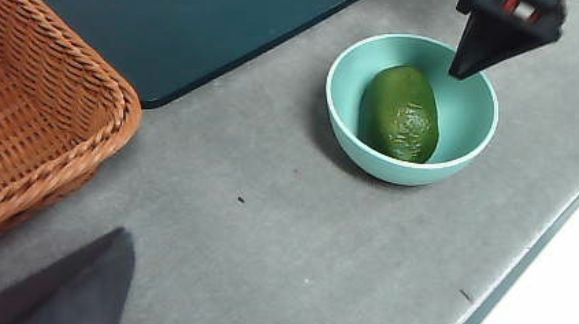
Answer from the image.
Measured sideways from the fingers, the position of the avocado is 2.1 centimeters to the right.
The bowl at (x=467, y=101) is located 34.9 centimeters from the end effector's fingertips.
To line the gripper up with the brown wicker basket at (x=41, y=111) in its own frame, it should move 22.3 centimeters to the left and 9.1 centimeters down.
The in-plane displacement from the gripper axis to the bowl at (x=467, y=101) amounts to 7.5 centimeters to the right and 9.8 centimeters down.
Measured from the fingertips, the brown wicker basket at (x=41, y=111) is 37.8 centimeters away.
